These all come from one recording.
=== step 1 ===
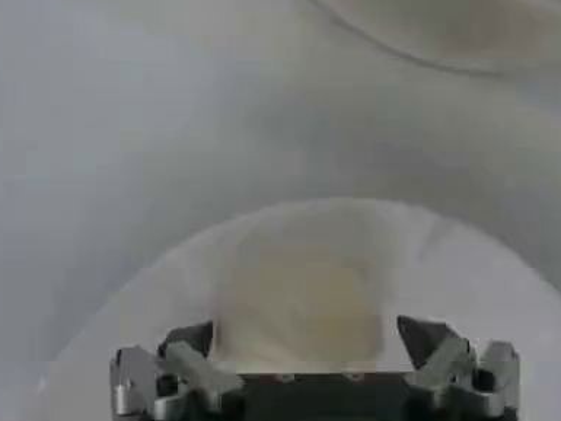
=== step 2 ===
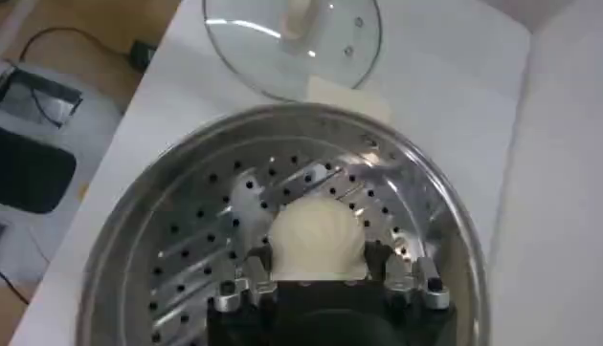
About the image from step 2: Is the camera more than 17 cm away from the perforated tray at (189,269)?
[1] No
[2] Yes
[2] Yes
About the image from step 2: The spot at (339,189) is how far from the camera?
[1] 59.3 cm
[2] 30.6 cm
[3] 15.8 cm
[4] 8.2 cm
[2] 30.6 cm
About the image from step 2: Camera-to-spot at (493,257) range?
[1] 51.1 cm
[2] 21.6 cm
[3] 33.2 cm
[1] 51.1 cm
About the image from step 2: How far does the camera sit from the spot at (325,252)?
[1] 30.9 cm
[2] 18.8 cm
[2] 18.8 cm
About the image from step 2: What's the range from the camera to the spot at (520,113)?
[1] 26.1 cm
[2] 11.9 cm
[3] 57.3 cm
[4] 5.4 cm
[3] 57.3 cm
